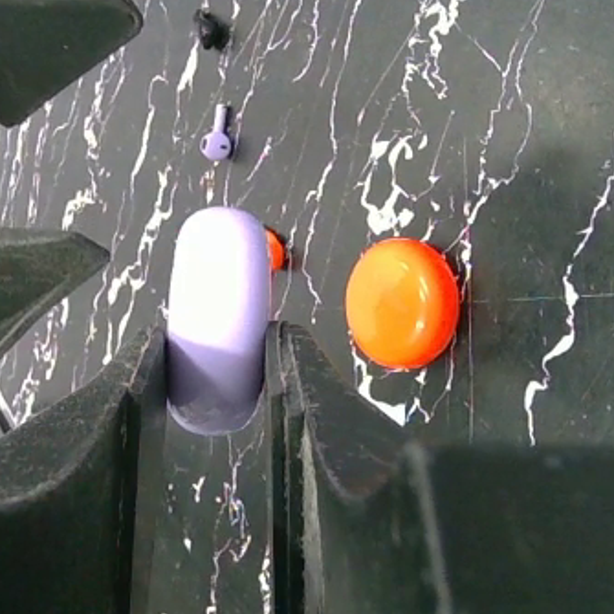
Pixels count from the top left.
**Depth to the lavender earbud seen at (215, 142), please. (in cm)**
Around 39cm.

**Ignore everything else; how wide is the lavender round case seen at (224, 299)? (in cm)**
Roughly 2cm.

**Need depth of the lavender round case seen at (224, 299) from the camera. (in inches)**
Close to 5in.

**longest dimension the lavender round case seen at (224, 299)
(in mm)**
It's 47mm long.

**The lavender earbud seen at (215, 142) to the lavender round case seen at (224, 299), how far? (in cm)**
I get 26cm.

